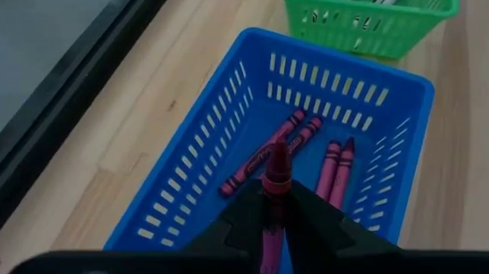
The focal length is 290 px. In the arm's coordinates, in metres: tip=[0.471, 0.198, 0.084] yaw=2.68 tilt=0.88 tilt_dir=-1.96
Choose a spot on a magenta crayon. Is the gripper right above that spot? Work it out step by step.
Magenta crayon: pixel (273, 203)
Where the gripper would land: (278, 193)
Error right in the image ≈ -0.001 m
Error up in the image ≈ -0.008 m
Image right, in the arm's axes = (cos(yaw), sin(yaw)) = (cos(2.68), sin(2.68)) = (-0.895, 0.445)
Image up, in the arm's axes = (-sin(yaw), cos(yaw)) = (-0.445, -0.895)
Move = error right × image right + error up × image up = -0.001 × (-0.895, 0.445) + (-0.008) × (-0.445, -0.895) = (0.004, 0.007) m
New position = tip + move = (0.471, 0.198) + (0.004, 0.007) = (0.475, 0.205) m
Distance to move = √(0.004² + 0.007²) = 0.008 m
Lined up (within 0.02 m)? 0.008 < 0.02, so yes
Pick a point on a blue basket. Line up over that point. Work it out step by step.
Blue basket: pixel (401, 92)
Where the gripper would land: (278, 193)
Error right in the image ≈ 0.071 m
Error up in the image ≈ 0.066 m
Image right, in the arm's axes = (cos(yaw), sin(yaw)) = (cos(2.68), sin(2.68)) = (-0.895, 0.445)
Image up, in the arm's axes = (-sin(yaw), cos(yaw)) = (-0.445, -0.895)
Move = error right × image right + error up × image up = 0.071 × (-0.895, 0.445) + 0.066 × (-0.445, -0.895) = (-0.093, -0.027) m
New position = tip + move = (0.471, 0.198) + (-0.093, -0.027) = (0.378, 0.171) m
Distance to move = √((-0.093)² + (-0.027)²) = 0.097 m
Already lined up (within 0.02 m)? 0.097 ≥ 0.02, so no
